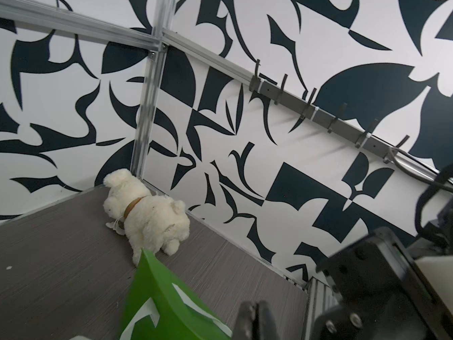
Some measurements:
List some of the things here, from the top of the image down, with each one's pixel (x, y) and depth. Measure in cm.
1. metal hook rack: [364, 138], 55.3 cm
2. white stuffed dog: [153, 223], 53.7 cm

